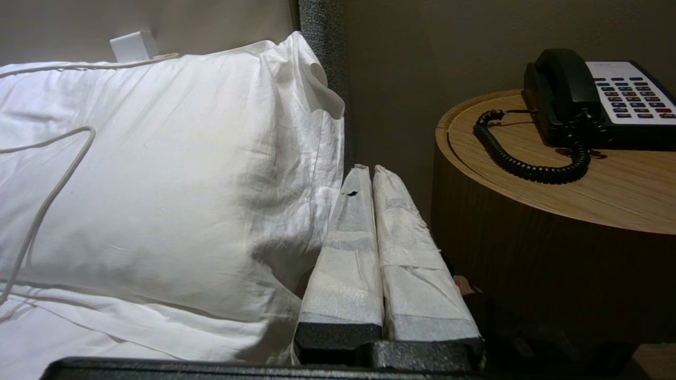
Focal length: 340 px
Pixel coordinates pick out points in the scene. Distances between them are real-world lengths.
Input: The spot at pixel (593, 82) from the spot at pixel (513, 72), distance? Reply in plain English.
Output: From the spot at pixel (593, 82) to the spot at pixel (513, 72) it is 29.2 cm.
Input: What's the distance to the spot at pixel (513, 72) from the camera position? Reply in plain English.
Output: The estimated depth of the spot at pixel (513, 72) from the camera is 70.4 cm.
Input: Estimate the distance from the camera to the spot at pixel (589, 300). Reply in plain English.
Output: From the viewpoint of this photo, the spot at pixel (589, 300) is 35.9 cm away.
